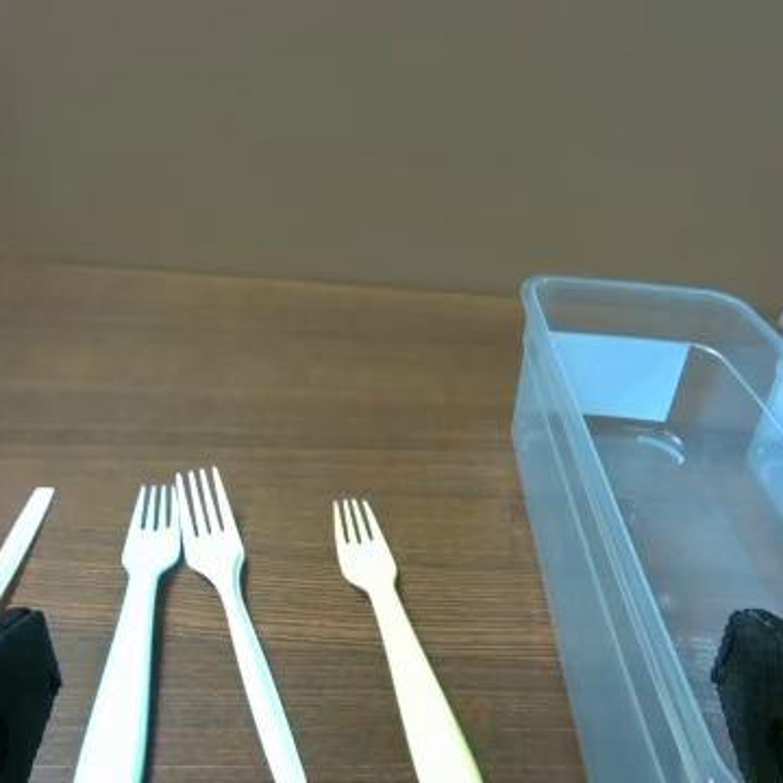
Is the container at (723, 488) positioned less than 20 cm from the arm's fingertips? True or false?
False.
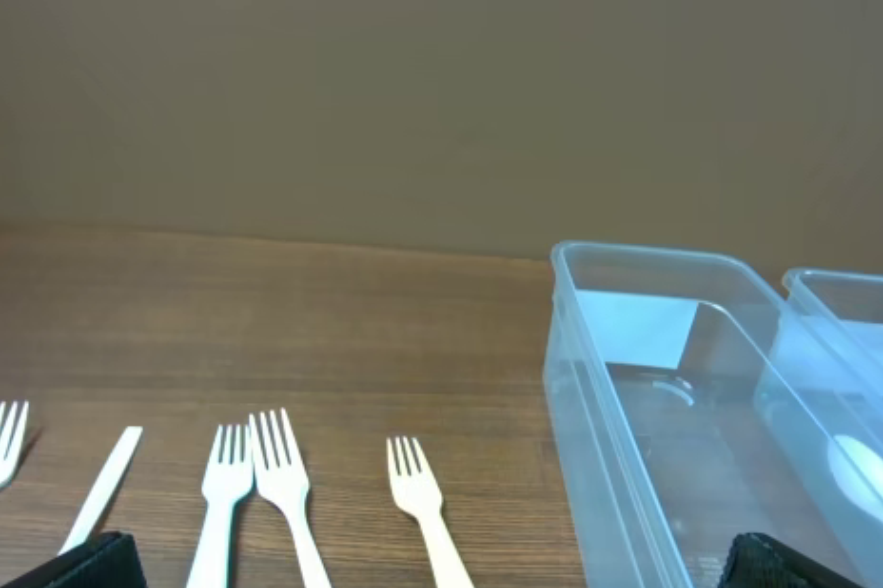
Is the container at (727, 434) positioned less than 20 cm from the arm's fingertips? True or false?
False.
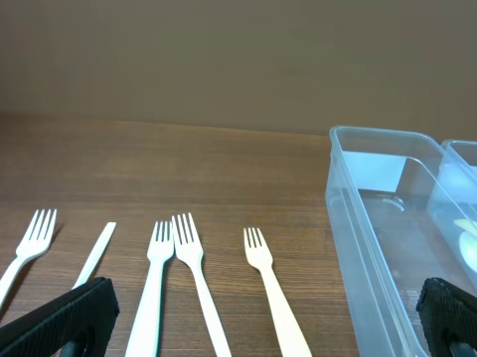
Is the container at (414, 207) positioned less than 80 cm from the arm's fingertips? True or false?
True.
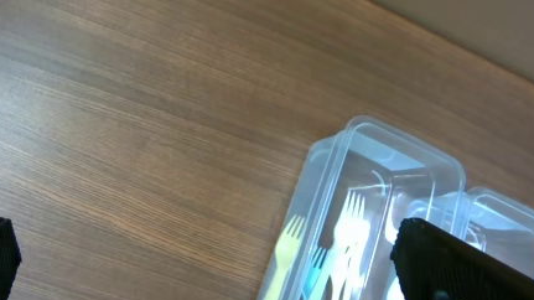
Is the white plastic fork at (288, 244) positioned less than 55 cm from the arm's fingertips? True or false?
True.
